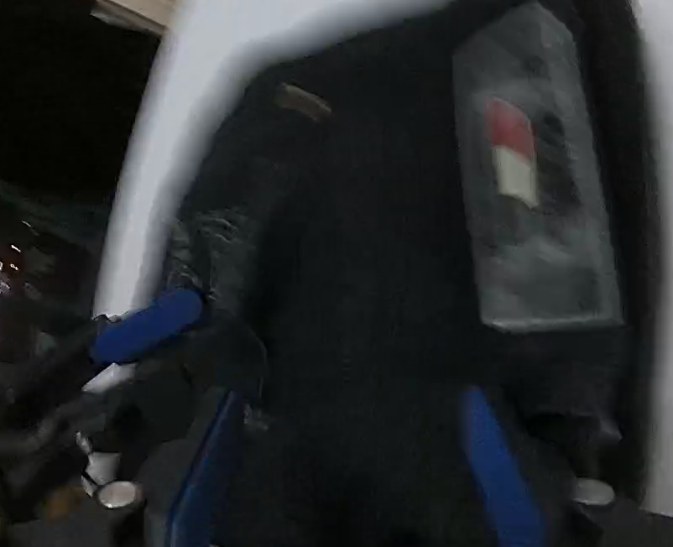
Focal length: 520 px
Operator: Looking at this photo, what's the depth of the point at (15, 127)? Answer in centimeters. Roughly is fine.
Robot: 107 centimeters.
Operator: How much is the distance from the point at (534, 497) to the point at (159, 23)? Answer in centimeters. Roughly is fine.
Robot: 186 centimeters.
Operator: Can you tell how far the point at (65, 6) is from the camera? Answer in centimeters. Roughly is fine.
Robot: 111 centimeters.
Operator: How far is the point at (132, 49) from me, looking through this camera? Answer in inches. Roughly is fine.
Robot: 48 inches.
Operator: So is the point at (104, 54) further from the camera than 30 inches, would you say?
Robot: Yes.
